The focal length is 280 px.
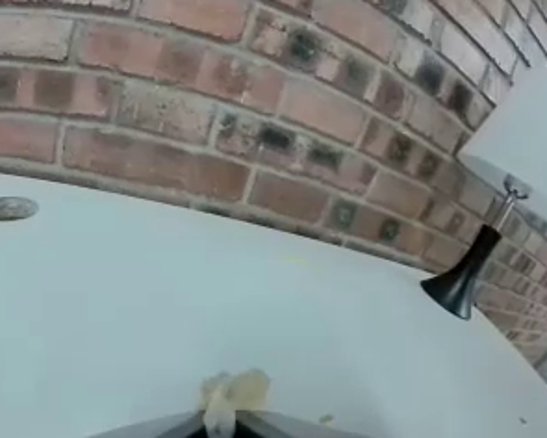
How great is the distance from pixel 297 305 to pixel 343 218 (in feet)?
0.753

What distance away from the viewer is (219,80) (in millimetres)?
314

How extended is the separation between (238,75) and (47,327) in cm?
31.5

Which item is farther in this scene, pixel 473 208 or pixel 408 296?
pixel 473 208

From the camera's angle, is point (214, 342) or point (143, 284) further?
point (143, 284)

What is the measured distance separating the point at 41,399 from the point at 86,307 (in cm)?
6.9

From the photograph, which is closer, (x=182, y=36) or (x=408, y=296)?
(x=182, y=36)

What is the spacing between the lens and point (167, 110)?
308mm

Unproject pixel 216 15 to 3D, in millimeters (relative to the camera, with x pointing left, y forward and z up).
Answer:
(54, 284, 228)

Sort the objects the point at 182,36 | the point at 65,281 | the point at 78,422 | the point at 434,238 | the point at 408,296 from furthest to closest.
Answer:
the point at 434,238 → the point at 408,296 → the point at 182,36 → the point at 65,281 → the point at 78,422

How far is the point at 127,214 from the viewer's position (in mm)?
276

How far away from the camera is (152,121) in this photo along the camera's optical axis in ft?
1.006

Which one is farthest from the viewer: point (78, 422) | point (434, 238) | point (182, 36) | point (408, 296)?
point (434, 238)

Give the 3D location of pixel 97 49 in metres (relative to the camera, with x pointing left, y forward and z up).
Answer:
(0.181, 0.255, 0.196)

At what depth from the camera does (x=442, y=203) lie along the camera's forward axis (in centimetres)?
49.3

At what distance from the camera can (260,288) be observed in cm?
24.6

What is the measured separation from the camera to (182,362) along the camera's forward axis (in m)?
0.139

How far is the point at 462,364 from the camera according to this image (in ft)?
0.873

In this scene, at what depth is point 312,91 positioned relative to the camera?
35.1 cm

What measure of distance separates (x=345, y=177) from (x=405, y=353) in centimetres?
25.2

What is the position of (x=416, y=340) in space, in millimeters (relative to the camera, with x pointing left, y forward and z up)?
(-156, 273, -122)

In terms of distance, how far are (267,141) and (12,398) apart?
35.2 centimetres

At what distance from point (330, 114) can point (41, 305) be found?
373 millimetres
